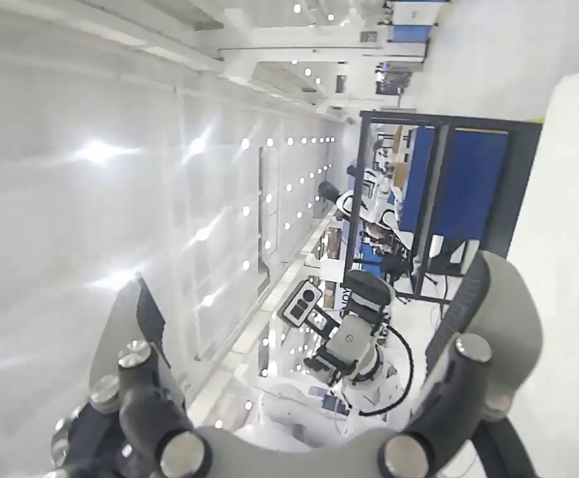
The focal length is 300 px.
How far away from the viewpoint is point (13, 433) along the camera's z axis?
286.7cm

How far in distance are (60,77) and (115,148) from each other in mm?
894

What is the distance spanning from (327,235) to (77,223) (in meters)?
5.057

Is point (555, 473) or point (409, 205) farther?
point (409, 205)

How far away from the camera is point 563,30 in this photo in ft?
5.880

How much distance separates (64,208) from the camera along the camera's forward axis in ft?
10.825

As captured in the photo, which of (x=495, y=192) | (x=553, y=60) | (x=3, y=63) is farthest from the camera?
(x=3, y=63)

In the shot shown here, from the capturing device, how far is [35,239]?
307.2cm

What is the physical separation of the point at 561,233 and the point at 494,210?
1198 millimetres

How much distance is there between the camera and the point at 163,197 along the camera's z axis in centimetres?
445.7

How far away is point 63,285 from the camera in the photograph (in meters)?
3.329

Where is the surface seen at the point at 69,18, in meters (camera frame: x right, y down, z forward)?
(-2.248, -2.265, 3.032)

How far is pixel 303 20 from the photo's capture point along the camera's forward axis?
6124 millimetres

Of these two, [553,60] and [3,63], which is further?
[3,63]

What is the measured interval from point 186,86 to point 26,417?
4.743 metres

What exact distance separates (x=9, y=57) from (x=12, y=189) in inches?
48.96

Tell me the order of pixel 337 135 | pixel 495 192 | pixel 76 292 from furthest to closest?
1. pixel 337 135
2. pixel 76 292
3. pixel 495 192

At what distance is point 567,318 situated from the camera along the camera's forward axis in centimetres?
46.7

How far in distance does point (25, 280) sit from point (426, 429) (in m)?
4.031

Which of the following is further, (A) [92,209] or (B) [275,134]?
(B) [275,134]

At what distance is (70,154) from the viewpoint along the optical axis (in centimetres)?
332.9

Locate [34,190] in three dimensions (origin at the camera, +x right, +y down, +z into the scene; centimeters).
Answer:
(-259.8, -50.5, 303.8)

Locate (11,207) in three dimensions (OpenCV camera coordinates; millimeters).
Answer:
(-2710, -311, 2866)
